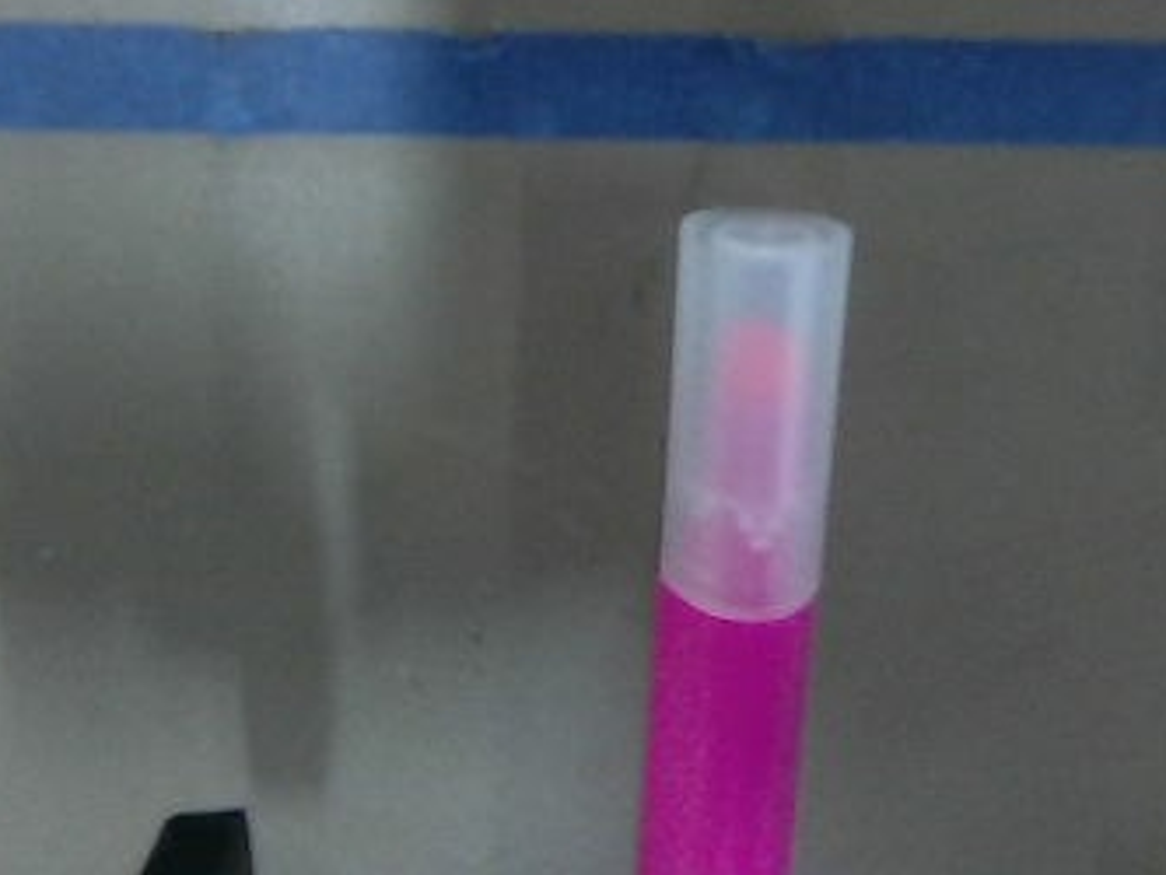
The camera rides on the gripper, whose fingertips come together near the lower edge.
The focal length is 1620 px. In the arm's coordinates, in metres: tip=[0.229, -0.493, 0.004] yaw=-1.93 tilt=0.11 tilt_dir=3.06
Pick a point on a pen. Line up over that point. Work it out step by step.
Pen: pixel (761, 271)
Going straight down, the gripper lands at: (700, 817)
Offset right in the picture ≈ 0.006 m
Offset up in the picture ≈ 0.058 m
Picture right, in the arm's axes = (cos(yaw), sin(yaw)) = (cos(-1.93), sin(-1.93)) = (-0.352, -0.936)
Picture up, in the arm's axes = (-sin(yaw), cos(yaw)) = (0.936, -0.352)
Move = offset right × picture right + offset up × picture up = 0.006 × (-0.352, -0.936) + 0.058 × (0.936, -0.352) = (0.052, -0.026) m
Goal = tip + move = (0.229, -0.493) + (0.052, -0.026) = (0.281, -0.519) m
Distance to move = √(0.052² + (-0.026)²) = 0.058 m
Lined up to begin with (within 0.02 m)? 0.058 ≥ 0.02, so no
